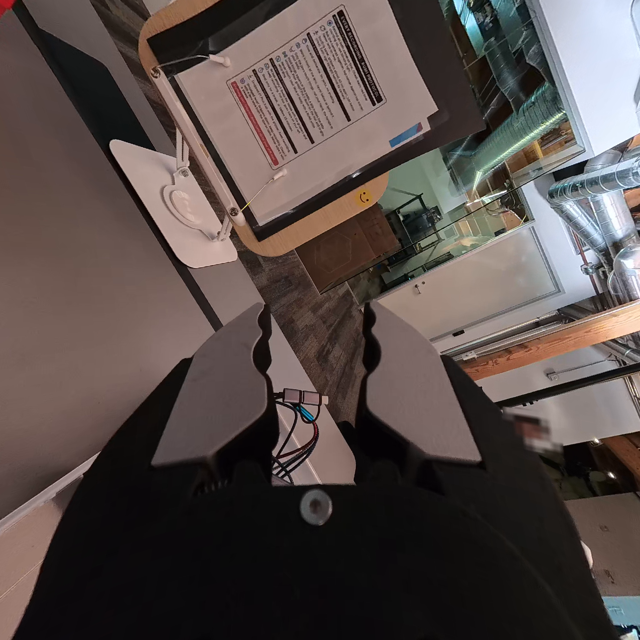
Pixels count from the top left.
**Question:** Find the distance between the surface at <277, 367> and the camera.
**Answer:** 0.54m

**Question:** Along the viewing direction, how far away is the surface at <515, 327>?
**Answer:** 4.07m

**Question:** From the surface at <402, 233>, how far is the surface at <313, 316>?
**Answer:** 2.99m

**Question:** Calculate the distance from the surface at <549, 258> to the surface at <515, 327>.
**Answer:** 1.17m

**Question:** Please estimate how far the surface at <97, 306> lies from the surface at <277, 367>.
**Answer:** 0.31m

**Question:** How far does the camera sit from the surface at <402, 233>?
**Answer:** 4.70m

